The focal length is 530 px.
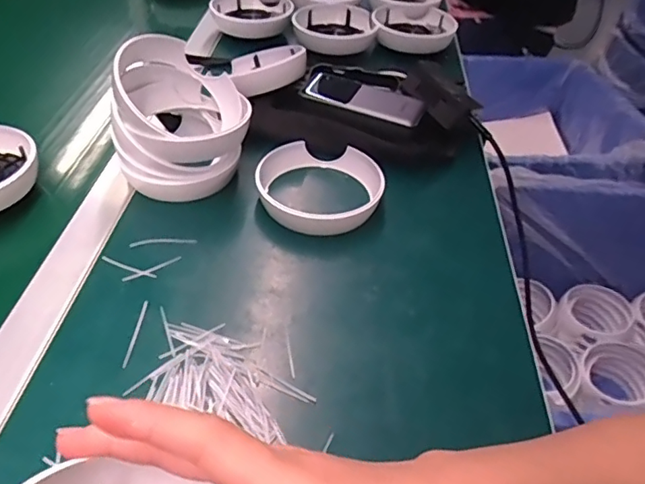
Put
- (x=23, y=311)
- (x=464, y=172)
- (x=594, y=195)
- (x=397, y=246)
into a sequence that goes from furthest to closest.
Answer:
(x=594, y=195)
(x=464, y=172)
(x=397, y=246)
(x=23, y=311)

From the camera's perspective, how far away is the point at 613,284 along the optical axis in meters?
0.953

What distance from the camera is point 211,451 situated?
16.4 centimetres

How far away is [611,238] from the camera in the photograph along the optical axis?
907 mm

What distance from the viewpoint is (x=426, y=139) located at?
1.813 ft

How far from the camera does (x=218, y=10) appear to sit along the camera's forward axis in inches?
29.14

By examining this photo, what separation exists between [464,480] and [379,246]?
0.277 m

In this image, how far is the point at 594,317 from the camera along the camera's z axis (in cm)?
97.3

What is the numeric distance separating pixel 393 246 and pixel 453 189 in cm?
10.3

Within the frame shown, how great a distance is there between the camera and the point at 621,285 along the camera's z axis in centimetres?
95.6

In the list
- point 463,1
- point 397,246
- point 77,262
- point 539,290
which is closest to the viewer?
point 77,262

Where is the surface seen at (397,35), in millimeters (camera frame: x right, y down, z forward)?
(103, -282, 728)

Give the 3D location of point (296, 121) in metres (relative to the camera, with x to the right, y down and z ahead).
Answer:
(-0.028, -0.128, 0.564)

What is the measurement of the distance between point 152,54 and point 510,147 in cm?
105.4

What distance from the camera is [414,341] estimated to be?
0.395 metres

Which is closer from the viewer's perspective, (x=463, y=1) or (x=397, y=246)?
(x=397, y=246)

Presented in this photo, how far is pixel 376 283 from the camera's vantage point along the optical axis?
1.430 feet

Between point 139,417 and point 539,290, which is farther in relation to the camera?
point 539,290

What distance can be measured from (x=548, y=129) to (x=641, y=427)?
1.104 meters

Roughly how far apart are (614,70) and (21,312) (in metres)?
2.449

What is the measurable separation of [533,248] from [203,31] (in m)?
0.628

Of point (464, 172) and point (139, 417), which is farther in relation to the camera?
point (464, 172)

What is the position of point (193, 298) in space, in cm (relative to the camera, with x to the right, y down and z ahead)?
(-10.0, 4.4, 40.7)
